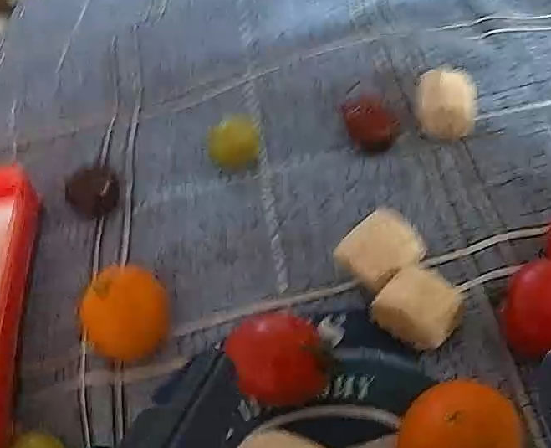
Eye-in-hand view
### Give me the range from the camera to the spot at pixel [201, 339]. Report lengths in cm. Answer in a sentence.
The spot at pixel [201, 339] lies at roughly 19.2cm from the camera.

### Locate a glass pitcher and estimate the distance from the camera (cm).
I don't see a glass pitcher.

### Locate an orange and estimate the distance from the camera (cm).
[460, 438], 12.1cm

